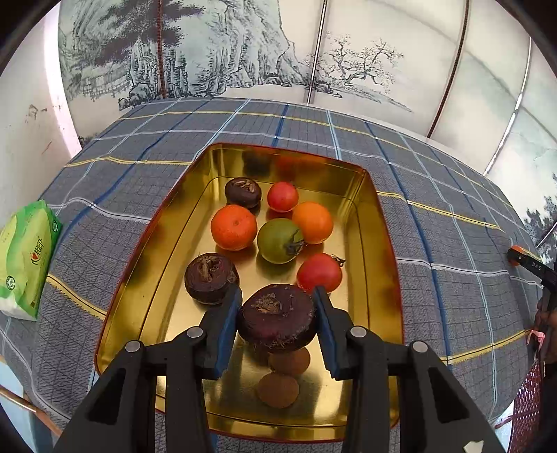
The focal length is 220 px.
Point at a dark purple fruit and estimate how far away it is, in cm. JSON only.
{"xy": [276, 322], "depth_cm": 9.1}
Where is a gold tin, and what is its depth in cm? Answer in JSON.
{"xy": [381, 244], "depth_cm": 15.9}
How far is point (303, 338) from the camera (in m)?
0.087
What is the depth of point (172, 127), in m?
0.348
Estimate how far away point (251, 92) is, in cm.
57.7
